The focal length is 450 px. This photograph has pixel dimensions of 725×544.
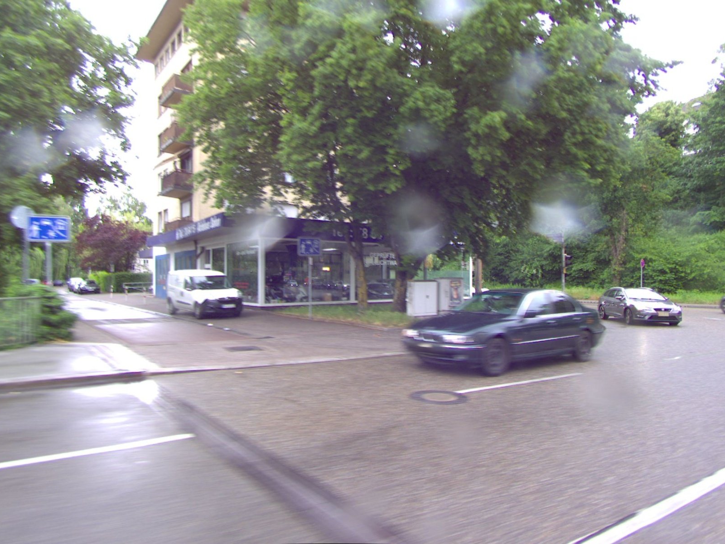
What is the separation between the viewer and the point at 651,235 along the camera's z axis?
47284 mm

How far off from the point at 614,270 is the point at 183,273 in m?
37.6

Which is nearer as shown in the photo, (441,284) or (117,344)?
(117,344)

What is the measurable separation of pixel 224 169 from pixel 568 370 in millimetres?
11302

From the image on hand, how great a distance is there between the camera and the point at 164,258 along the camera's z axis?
1209 inches

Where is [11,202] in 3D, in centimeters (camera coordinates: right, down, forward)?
(-1059, -201, 1293)

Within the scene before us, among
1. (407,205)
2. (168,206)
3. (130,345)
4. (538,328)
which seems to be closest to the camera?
(538,328)

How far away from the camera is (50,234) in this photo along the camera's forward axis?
11.3 meters

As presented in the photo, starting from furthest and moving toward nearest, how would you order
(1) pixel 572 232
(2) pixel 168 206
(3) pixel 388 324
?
(1) pixel 572 232 > (2) pixel 168 206 > (3) pixel 388 324

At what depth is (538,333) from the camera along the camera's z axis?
27.2 ft

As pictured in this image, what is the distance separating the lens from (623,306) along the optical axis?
741 inches

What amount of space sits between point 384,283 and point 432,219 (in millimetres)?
11827

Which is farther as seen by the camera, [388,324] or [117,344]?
[388,324]

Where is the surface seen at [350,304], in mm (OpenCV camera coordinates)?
(-552, 1338, 18831)

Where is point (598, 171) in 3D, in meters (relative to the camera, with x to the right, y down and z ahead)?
(6.57, -2.70, 12.86)

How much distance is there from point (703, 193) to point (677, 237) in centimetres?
1142

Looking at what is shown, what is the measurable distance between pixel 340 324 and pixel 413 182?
267 inches

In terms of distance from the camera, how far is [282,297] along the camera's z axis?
20388 mm

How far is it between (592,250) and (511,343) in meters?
39.4

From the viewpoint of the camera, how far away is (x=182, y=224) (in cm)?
2355

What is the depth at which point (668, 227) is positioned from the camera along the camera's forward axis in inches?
1681

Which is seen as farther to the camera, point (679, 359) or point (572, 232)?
point (572, 232)

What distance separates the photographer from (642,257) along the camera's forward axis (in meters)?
39.5
